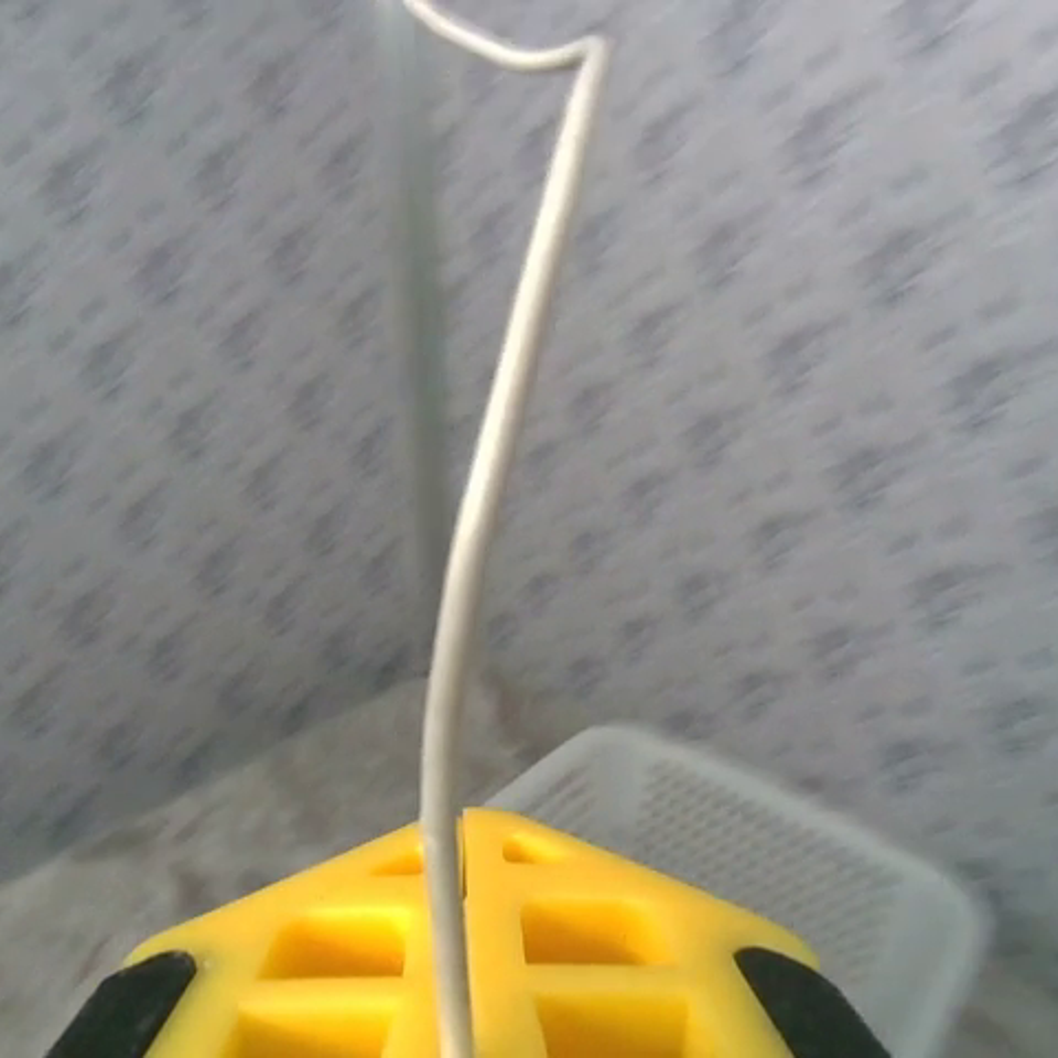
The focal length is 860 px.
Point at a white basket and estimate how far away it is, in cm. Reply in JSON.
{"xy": [893, 926], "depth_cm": 49.8}
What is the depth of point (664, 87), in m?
0.57
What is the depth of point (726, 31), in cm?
52.7
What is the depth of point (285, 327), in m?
0.75
